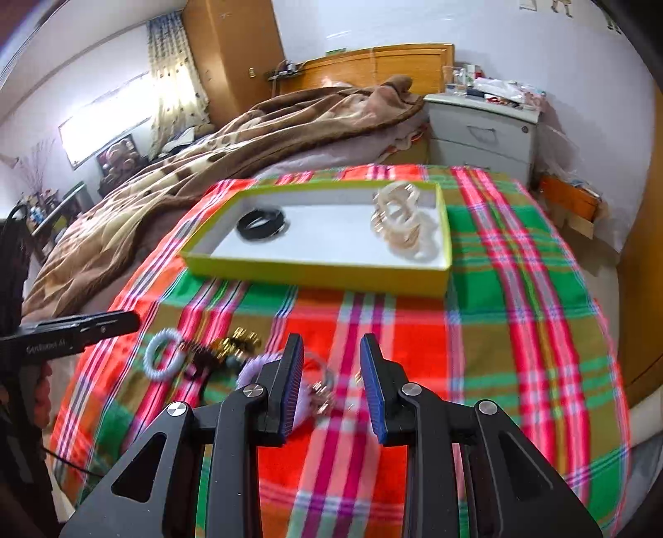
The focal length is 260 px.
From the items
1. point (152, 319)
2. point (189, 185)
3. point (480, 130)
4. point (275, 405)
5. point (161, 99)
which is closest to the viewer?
point (275, 405)

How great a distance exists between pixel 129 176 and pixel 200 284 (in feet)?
6.83

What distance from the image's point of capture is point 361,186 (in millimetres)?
297

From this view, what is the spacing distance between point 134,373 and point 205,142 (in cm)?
117.7

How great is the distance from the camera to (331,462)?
0.12 metres

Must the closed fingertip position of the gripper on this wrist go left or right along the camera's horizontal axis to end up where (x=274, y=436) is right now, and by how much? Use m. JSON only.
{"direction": "left", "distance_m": 0.017}

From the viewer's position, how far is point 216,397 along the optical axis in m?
0.16

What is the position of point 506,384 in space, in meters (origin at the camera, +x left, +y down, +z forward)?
(-0.120, 0.072, 0.131)

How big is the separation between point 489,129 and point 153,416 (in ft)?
3.22

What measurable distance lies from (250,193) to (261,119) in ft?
3.54

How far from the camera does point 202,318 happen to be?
0.22 m

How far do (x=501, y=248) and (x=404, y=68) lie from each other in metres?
1.27

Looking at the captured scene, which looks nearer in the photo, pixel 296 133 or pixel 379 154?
pixel 296 133

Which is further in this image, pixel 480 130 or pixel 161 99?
pixel 161 99

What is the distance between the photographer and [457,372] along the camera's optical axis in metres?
0.15

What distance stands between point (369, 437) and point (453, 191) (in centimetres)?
31.0

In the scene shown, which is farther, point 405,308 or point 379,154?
point 379,154

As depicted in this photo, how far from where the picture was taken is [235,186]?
428 millimetres

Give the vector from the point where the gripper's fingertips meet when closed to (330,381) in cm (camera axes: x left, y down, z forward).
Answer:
(0.1, 3.3, 3.2)

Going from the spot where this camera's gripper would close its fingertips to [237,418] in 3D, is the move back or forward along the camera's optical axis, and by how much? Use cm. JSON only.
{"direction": "back", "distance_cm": 6.6}

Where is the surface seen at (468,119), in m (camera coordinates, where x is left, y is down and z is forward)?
(-0.450, -0.516, 0.622)

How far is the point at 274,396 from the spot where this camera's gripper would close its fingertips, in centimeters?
5.6

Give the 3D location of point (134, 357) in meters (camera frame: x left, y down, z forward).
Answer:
(0.204, 0.083, 0.198)

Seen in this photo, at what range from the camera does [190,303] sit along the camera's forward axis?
0.24m

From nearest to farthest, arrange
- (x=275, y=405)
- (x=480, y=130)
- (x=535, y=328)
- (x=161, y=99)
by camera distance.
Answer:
(x=275, y=405), (x=535, y=328), (x=480, y=130), (x=161, y=99)

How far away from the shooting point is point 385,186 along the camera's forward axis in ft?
0.94

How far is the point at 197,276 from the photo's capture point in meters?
0.27
